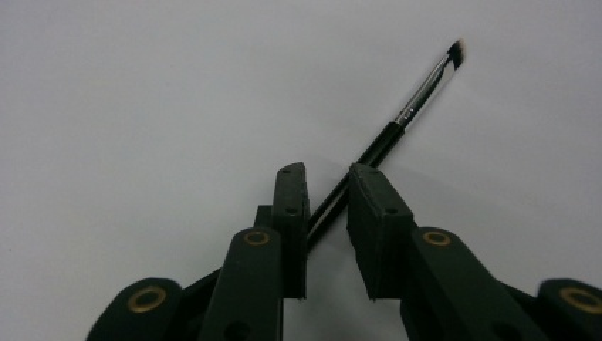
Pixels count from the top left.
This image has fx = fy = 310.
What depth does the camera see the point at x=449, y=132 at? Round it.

0.12 meters.

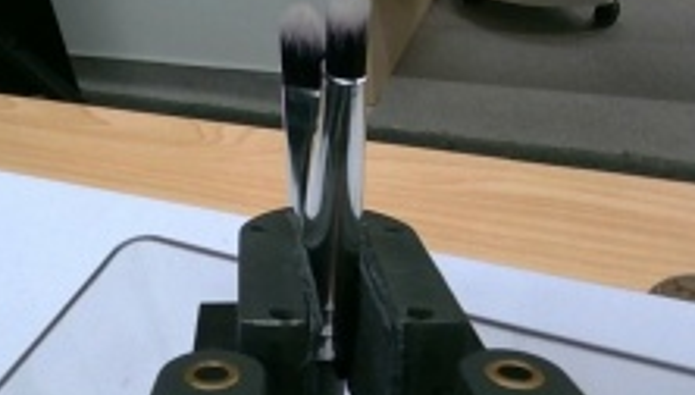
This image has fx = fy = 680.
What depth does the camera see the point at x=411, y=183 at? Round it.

0.35 meters.

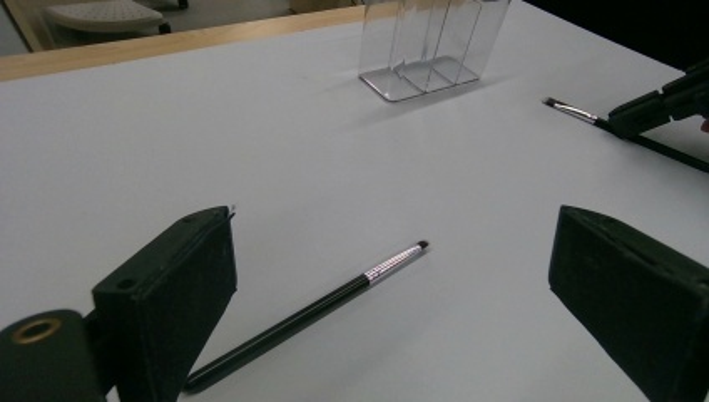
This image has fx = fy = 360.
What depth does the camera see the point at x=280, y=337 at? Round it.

0.18 meters.

